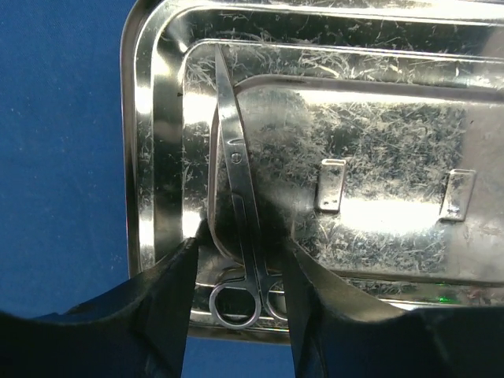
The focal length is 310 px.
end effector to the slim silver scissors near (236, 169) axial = 21 mm.
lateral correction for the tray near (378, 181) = Right.
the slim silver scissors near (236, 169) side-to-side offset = 1 mm to the left.
